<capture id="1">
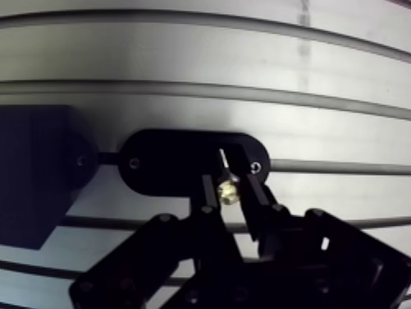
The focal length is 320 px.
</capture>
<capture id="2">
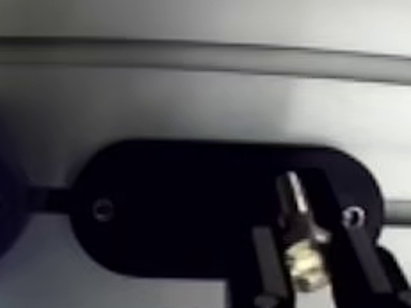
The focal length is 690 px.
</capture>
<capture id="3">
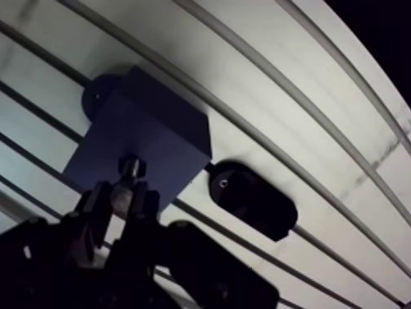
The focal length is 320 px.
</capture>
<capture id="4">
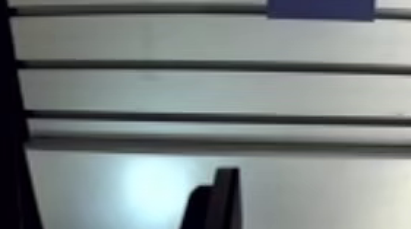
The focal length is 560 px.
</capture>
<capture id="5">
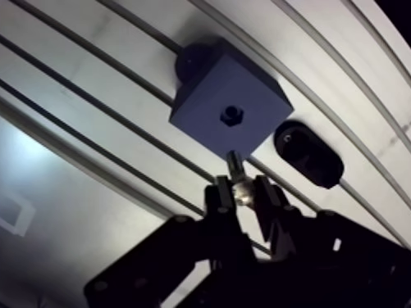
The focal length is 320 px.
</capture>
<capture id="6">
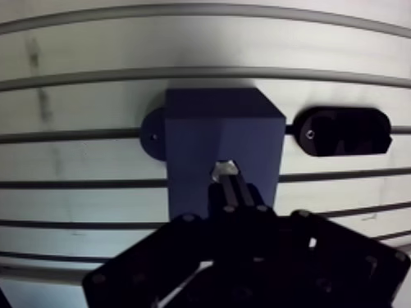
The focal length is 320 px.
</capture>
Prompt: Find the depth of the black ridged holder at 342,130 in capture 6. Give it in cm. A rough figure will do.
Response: 26 centimetres.

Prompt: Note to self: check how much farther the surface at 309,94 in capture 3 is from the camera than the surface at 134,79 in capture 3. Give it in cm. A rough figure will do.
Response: 4 centimetres.

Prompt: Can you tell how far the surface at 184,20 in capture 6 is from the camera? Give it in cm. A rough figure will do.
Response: 22 centimetres.

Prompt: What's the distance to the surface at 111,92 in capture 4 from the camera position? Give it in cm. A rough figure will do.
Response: 50 centimetres.

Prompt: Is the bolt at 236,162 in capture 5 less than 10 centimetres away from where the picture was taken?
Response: No.

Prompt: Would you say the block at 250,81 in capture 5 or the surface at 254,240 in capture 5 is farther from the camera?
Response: The surface at 254,240 in capture 5.

